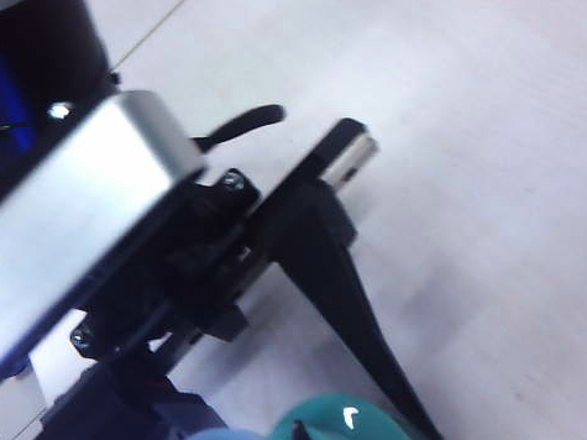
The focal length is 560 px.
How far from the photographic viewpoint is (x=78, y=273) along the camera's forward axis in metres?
0.104

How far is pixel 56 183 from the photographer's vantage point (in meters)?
0.103

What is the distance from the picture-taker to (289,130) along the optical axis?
29.8 cm

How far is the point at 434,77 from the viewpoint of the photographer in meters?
0.271

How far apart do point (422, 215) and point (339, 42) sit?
0.119 metres

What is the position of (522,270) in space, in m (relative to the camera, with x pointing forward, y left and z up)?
(0.217, -0.088, -0.019)

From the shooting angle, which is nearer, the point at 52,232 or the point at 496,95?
the point at 52,232

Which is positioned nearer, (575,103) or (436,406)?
(436,406)

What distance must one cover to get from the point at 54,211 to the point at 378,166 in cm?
18.3

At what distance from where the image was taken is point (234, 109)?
1.060 feet

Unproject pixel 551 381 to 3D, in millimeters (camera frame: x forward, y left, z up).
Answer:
(198, -90, -56)

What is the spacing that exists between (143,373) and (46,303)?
0.095 metres

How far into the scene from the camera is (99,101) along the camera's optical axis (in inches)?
4.16

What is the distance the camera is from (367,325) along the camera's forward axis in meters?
0.169

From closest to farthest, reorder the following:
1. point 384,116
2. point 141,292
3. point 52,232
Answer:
point 52,232, point 141,292, point 384,116

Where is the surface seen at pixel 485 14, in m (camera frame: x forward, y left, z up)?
(0.273, -0.093, 0.100)

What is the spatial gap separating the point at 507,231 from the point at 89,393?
0.538 ft

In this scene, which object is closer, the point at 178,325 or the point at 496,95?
the point at 178,325

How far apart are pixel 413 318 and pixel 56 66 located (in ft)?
0.523

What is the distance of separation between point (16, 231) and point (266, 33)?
0.263 m

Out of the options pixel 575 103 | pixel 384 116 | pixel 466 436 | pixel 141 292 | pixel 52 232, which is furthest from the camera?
pixel 384 116

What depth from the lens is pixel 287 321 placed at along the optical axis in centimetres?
25.1

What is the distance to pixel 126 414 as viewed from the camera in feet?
0.549
